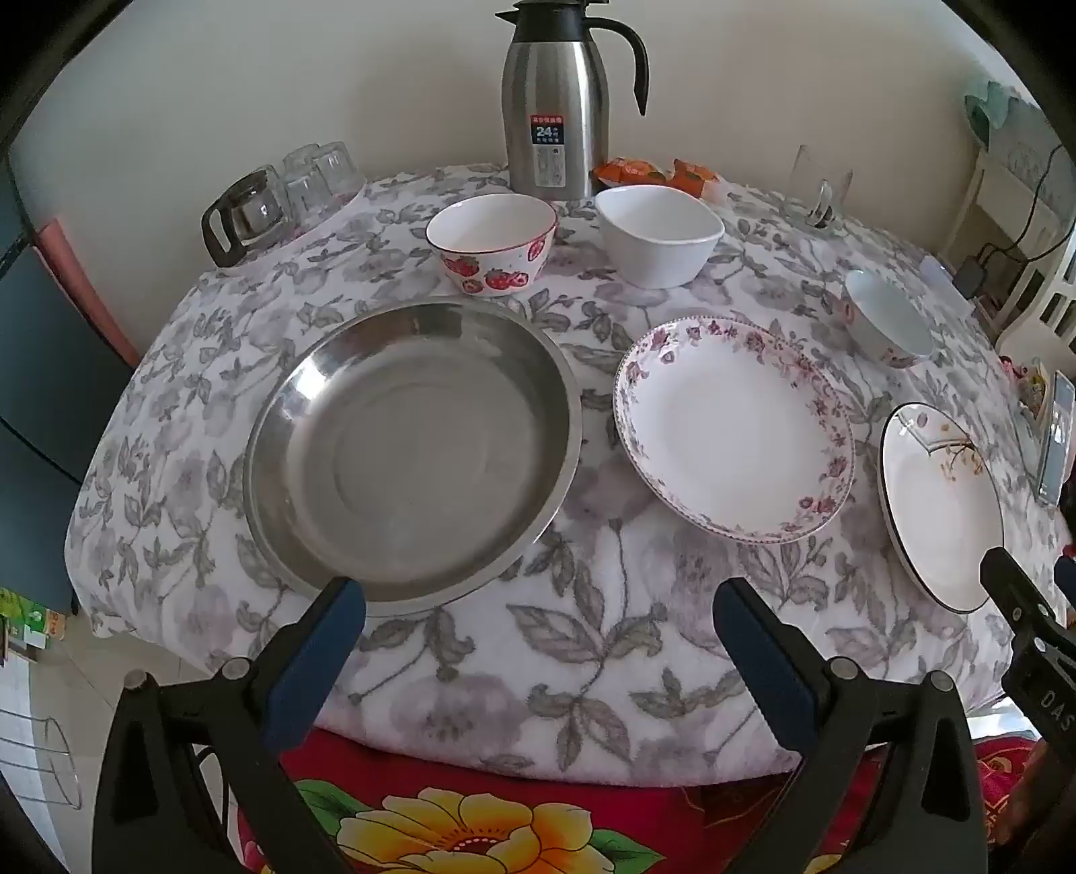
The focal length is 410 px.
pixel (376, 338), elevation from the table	0.7 inches
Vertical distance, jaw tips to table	4.0 inches
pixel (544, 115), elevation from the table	4.5 inches
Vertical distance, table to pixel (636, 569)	0.0 inches
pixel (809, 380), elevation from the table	0.7 inches
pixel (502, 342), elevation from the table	0.7 inches
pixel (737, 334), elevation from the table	0.7 inches
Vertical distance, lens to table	9.2 inches
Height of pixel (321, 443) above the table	0.0 inches
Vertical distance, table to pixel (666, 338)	0.8 inches
